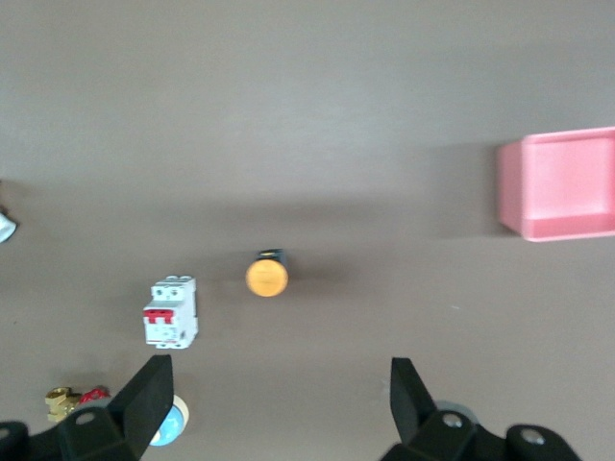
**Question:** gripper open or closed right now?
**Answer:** It's open, with a wide gap between the two fingers.

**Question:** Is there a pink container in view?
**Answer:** Yes, there's a pink container on the right side.

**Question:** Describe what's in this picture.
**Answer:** Two black gripper fingers reach in over a plain grey surface holding a pink bin, a yellow-topped button, a white breaker-like module with a red switch, a brass fitting with a red handle, and a blue round-topped part, with another pale item cut off at the left edge.

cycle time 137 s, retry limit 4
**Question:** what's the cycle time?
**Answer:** The cycle time is 137 s.

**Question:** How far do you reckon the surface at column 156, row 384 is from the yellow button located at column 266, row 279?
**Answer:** 25.2 cm

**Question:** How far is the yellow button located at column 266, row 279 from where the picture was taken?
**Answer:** 38.5 cm

